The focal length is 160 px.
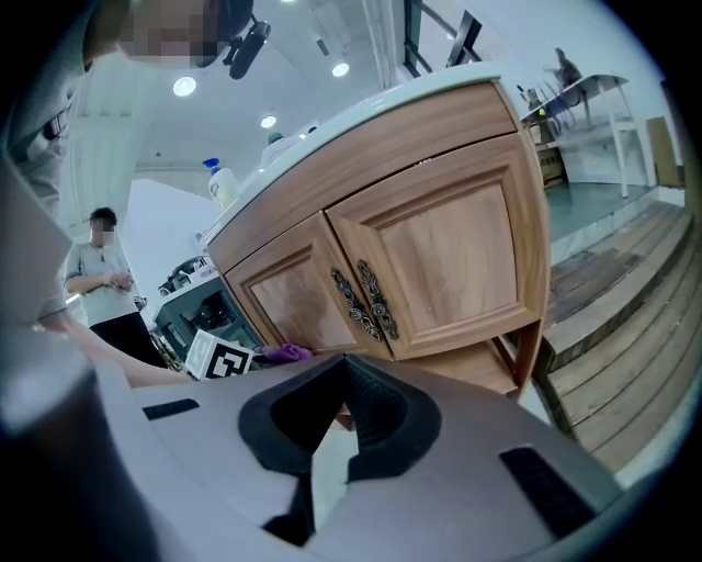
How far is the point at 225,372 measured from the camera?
18.0 cm

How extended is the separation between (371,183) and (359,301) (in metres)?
0.16

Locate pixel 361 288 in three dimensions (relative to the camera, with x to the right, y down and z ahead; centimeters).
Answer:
(1.9, 1.9, 24.1)

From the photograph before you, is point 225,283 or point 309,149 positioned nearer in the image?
point 309,149

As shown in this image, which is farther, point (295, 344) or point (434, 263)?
point (295, 344)

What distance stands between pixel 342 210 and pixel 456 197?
143 mm

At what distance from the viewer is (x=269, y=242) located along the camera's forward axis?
0.25 metres

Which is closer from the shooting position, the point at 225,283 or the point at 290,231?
the point at 290,231

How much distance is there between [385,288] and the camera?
9.15 inches

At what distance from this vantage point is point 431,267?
0.21 meters

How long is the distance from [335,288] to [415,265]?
0.402 ft

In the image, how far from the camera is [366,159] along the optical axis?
0.17m

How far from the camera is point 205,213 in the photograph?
3.09 meters

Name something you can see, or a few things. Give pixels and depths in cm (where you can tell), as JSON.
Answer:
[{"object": "person", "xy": [104, 285]}, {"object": "cloth", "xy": [287, 352], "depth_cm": 30.9}, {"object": "handles", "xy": [378, 308], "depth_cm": 24.0}]

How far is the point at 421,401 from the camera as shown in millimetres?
55

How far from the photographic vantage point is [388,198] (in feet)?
0.61

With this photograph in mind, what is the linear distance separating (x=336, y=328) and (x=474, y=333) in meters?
0.24

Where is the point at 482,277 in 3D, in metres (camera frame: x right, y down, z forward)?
(0.187, 0.003, 0.196)
